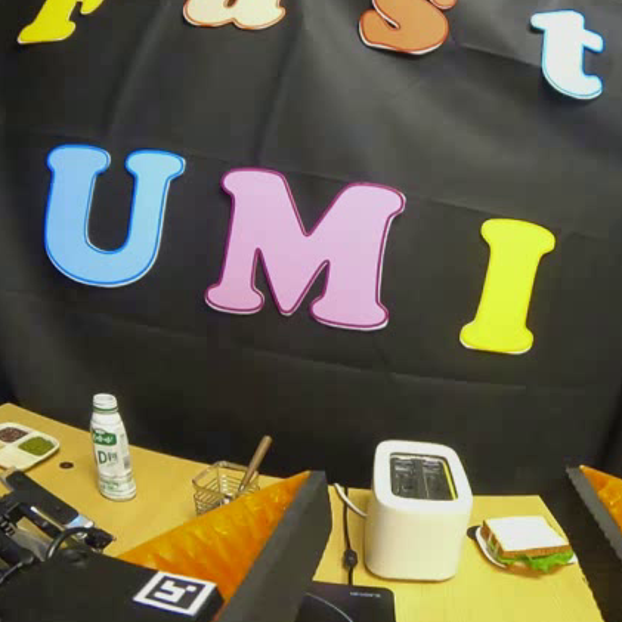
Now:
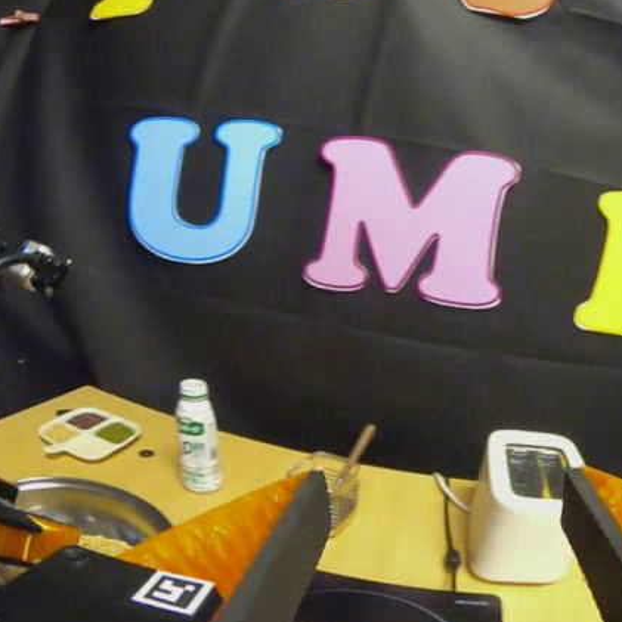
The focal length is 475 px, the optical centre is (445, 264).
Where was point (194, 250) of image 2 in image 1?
[104, 274]
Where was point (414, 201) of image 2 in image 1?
[307, 230]
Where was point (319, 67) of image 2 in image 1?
[224, 99]
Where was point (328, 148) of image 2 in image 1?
[229, 179]
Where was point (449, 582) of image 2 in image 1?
[347, 578]
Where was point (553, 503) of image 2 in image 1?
[438, 505]
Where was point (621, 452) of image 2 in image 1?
[505, 461]
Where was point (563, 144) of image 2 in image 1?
[449, 174]
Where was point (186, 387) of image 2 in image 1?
[99, 401]
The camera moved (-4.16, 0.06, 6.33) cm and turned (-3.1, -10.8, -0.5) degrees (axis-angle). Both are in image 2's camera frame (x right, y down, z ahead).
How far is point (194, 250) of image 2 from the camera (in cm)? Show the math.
Same point in image 1: (104, 274)
Lens distortion: too large to triangulate
Depth ≈ 84.2 cm
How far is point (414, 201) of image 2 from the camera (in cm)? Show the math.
Same point in image 1: (307, 230)
Lens distortion: too large to triangulate
Depth ≈ 85.7 cm
